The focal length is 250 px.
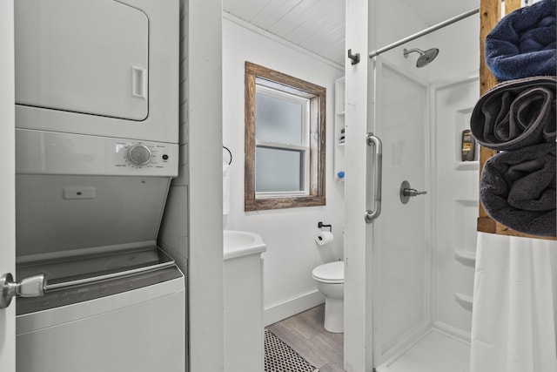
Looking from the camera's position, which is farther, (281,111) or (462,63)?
(281,111)

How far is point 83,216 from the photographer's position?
2.69 feet

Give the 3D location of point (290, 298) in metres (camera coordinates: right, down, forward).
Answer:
(0.10, 0.97, 2.18)

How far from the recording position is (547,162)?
47 centimetres

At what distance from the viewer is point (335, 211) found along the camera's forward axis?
257 cm

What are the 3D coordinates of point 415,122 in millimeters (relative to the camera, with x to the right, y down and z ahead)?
(991, -459, 1815)

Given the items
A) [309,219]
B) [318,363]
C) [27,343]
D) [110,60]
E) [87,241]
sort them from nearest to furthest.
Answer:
[27,343]
[110,60]
[87,241]
[318,363]
[309,219]

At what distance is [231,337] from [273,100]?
6.21ft

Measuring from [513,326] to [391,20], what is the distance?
5.40ft

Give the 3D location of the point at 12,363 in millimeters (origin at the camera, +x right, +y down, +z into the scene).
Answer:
(-536, 358, 506)

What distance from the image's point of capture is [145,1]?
796 millimetres

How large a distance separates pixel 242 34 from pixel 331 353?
2375mm

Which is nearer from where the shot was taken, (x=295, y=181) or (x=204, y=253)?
(x=204, y=253)

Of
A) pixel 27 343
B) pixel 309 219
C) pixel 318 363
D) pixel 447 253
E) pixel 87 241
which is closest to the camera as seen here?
pixel 27 343

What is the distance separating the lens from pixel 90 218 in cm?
83

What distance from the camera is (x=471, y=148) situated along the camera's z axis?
5.89 feet

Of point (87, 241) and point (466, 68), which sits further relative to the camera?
point (466, 68)

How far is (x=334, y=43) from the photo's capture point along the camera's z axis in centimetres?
223

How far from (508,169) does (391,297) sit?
1.34 m

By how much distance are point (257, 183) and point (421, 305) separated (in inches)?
63.2

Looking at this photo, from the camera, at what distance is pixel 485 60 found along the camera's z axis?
0.56m

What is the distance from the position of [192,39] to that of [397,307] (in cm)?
188

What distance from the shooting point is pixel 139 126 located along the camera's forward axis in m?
0.78
